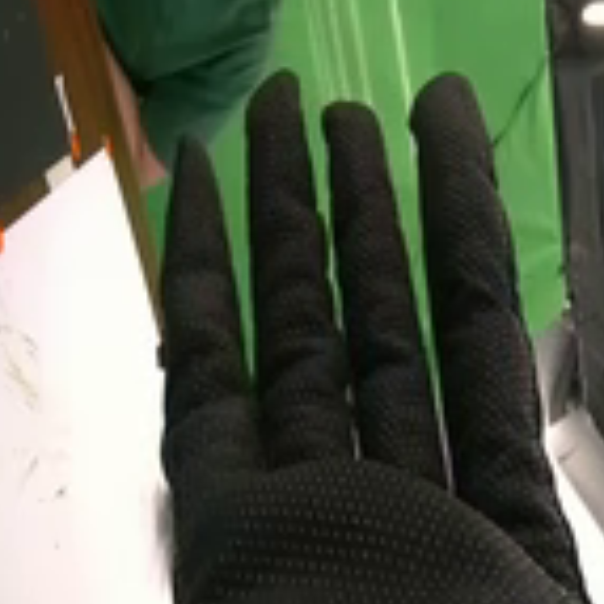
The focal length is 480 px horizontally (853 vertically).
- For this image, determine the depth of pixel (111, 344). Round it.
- Close to 36 centimetres.
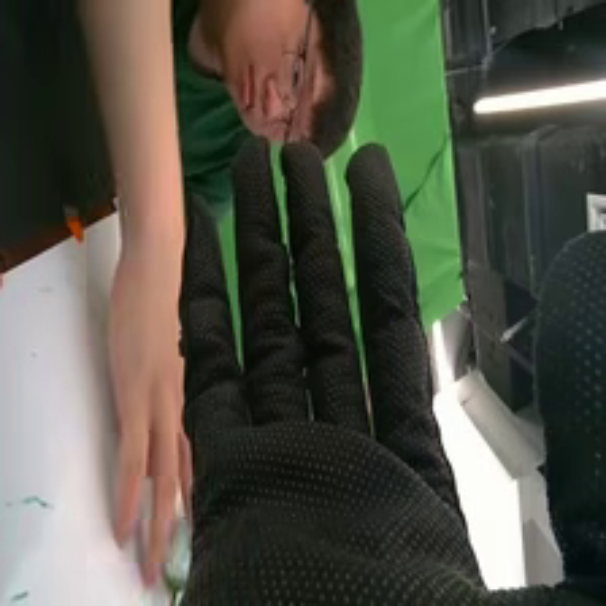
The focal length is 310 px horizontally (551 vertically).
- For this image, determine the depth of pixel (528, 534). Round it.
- Close to 245 centimetres.
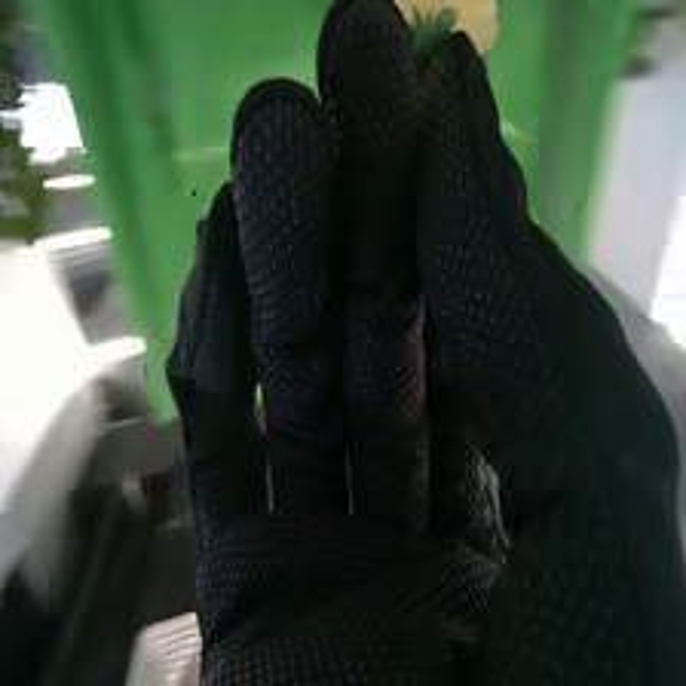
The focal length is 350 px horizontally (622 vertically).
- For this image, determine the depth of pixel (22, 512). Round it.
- Close to 225 centimetres.
